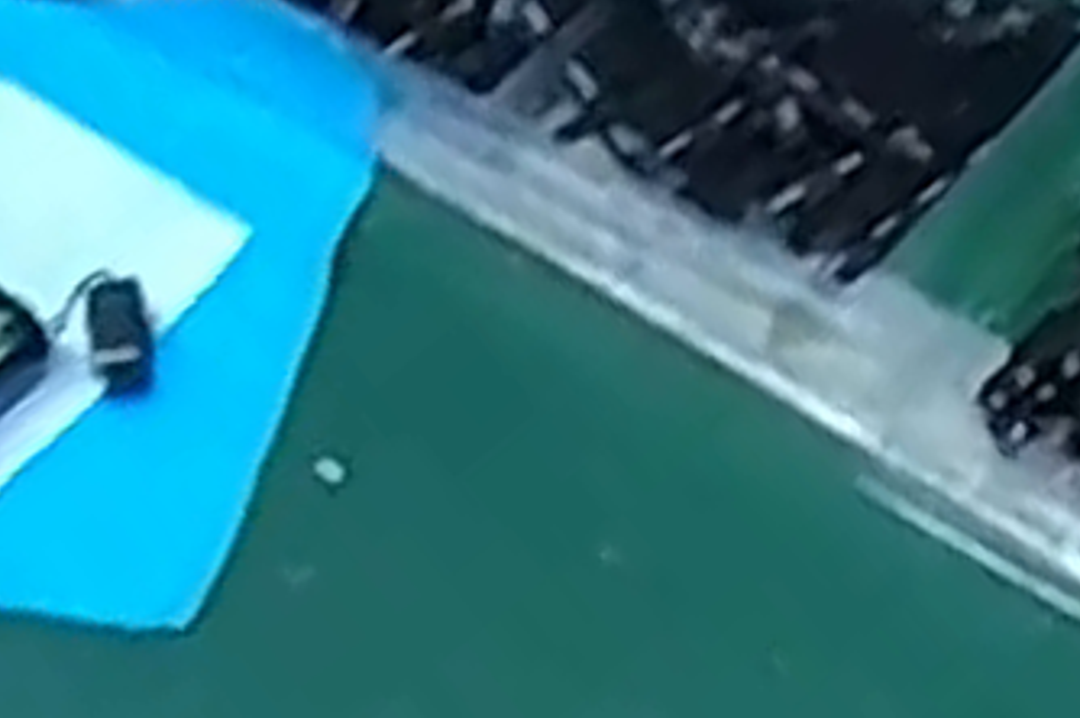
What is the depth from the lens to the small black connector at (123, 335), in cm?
50.1
